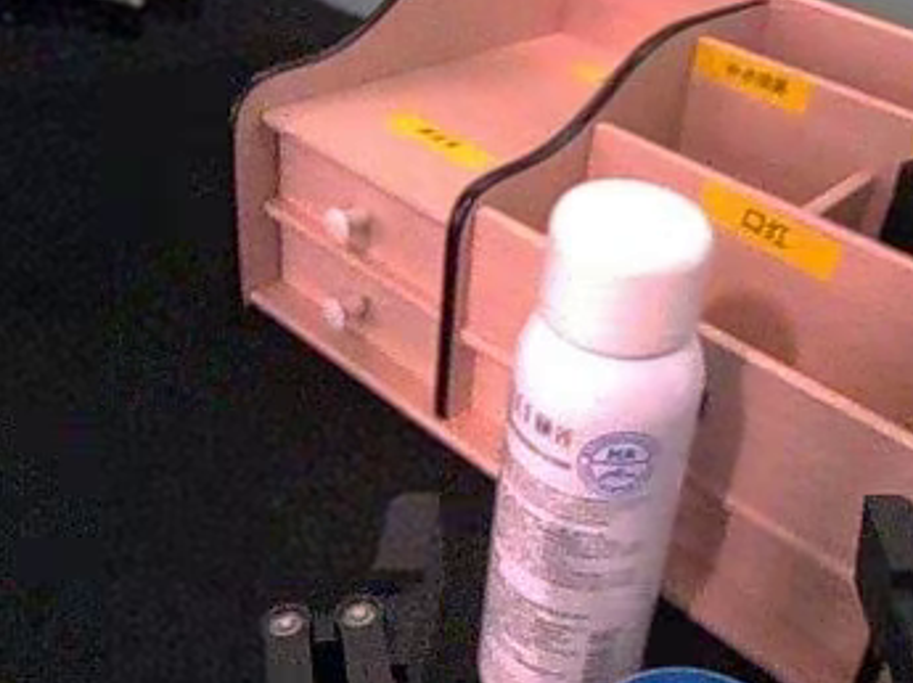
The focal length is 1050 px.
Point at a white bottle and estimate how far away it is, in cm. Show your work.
Position in the image: (604, 403)
Edges: (506, 445), (684, 470)
Span in the image = sqrt((684 - 506)^2 + (470 - 445)^2) = 180 px
Physical span ≈ 4.1 cm
Distance = focal length * physical span / span in the image = 1050 * 4.1 / 180 = 23.9 cm
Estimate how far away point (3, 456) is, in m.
0.33
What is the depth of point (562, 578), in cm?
24.7
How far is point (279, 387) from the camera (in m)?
0.38
